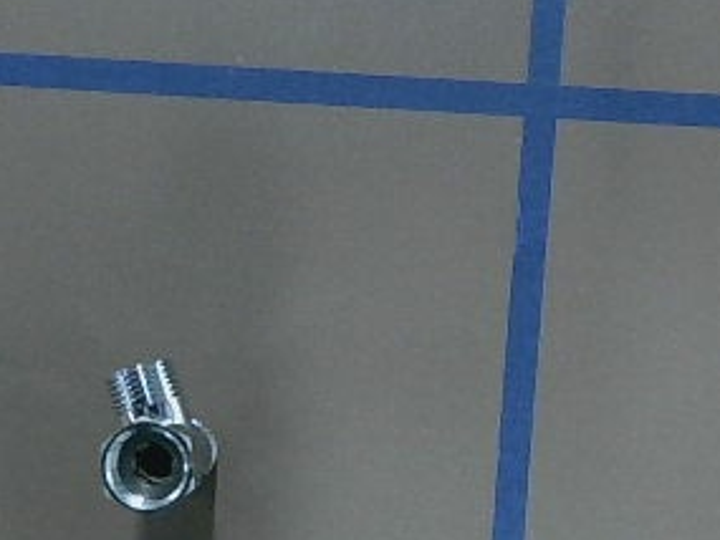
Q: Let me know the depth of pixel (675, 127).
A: 36.6 cm
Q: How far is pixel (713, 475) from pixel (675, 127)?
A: 10.8 cm
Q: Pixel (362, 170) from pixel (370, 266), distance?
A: 3.0 cm
